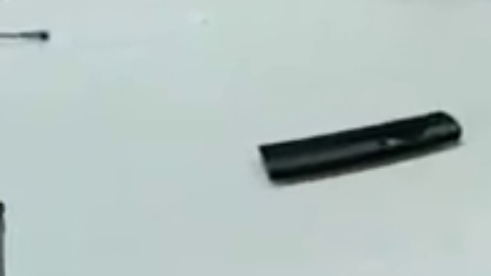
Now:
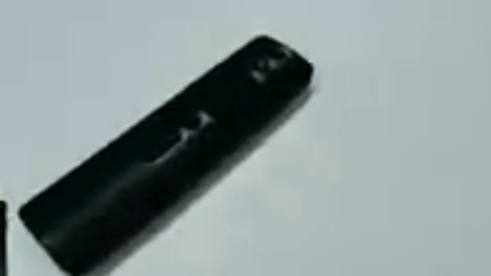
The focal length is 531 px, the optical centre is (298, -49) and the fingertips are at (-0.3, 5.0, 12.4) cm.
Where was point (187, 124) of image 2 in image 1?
[376, 138]
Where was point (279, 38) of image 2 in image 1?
[450, 115]
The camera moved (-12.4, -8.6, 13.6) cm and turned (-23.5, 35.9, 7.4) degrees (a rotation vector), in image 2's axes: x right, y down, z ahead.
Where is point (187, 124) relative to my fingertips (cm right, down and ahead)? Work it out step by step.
In image 1: (376, 138)
Lens distortion: large, but it has little effect on this depth
Without the rotation = (376, 138) rotated by (23.5, -35.9, -7.4) degrees = (33, -75)
Shift in y = -75 - 124 = -199 px
Pixels from centre = -75 - (-49) = -26 px
Depth = (focal length · move down - pixels from centre · move ahead) / shift = (531 · (-8.6) - (-26) · 13.6) / (-199) = (-4566.6 - (-353.6)) / (-199) = -4213 / (-199) = 21.2 cm
Right of the camera ≈ -4.7 cm
Down from the camera ≈ 7.3 cm
Offset = (right, down, depth) - fingertips = (-4.7, 7.3, 21.2) - (-0.3, 5.0, 12.4) = (-4.4, 2.3, 8.8) cm
Would closing now pinch that exact spot? no
